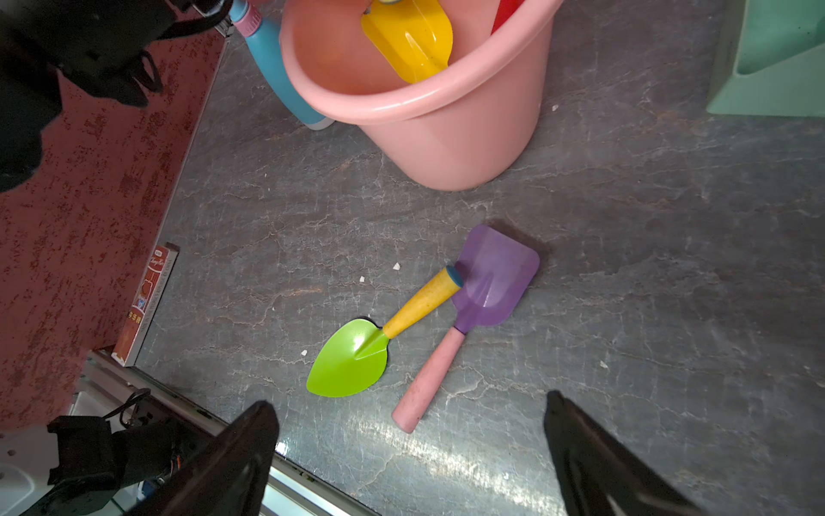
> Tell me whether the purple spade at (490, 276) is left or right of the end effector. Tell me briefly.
The purple spade at (490, 276)? right.
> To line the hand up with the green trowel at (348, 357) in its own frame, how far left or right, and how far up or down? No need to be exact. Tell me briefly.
Go 7 cm to the left and 17 cm down.
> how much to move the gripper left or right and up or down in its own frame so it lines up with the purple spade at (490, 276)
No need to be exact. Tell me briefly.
Go 8 cm to the right and 6 cm down.
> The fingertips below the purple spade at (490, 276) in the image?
Yes.
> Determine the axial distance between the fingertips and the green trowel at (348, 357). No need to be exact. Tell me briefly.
The green trowel at (348, 357) is 19 cm ahead.
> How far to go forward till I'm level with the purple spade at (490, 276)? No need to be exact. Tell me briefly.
19 cm ahead.
